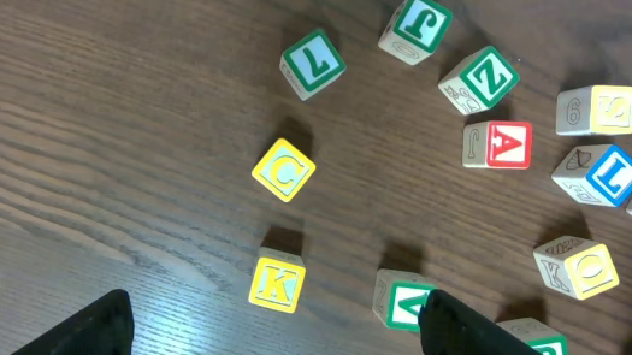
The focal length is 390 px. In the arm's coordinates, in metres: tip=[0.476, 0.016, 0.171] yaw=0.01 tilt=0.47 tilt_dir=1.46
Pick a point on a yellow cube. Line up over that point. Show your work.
Yellow cube: at (283, 172)
Where the gripper would land: (256, 226)
Error right in the picture ≈ 0.016 m
Error up in the picture ≈ 0.037 m
Picture right, in the arm's axes = (cos(yaw), sin(yaw)) = (cos(0.01), sin(0.01)) = (1.000, 0.010)
Picture up, in the arm's axes = (-sin(yaw), cos(yaw)) = (-0.010, 1.000)
Move = error right × picture right + error up × picture up = 0.016 × (1.000, 0.010) + 0.037 × (-0.010, 1.000) = (0.016, 0.037) m
Goal = tip + move = (0.476, 0.016) + (0.016, 0.037) = (0.492, 0.053) m
Length of the move = √(0.016² + 0.037²) = 0.040 m
Lined up to begin with (within 0.02 m)? 0.040 ≥ 0.02, so no
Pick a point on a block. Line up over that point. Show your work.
Block: at (419, 23)
Where the gripper would land: (256, 226)
Error right in the picture ≈ 0.100 m
Error up in the picture ≈ 0.132 m
Picture right, in the arm's axes = (cos(yaw), sin(yaw)) = (cos(0.01), sin(0.01)) = (1.000, 0.010)
Picture up, in the arm's axes = (-sin(yaw), cos(yaw)) = (-0.010, 1.000)
Move = error right × picture right + error up × picture up = 0.100 × (1.000, 0.010) + 0.132 × (-0.010, 1.000) = (0.099, 0.133) m
Goal = tip + move = (0.476, 0.016) + (0.099, 0.133) = (0.575, 0.149) m
Length of the move = √(0.099² + 0.133²) = 0.166 m
Lined up to begin with (within 0.02 m)? 0.166 ≥ 0.02, so no
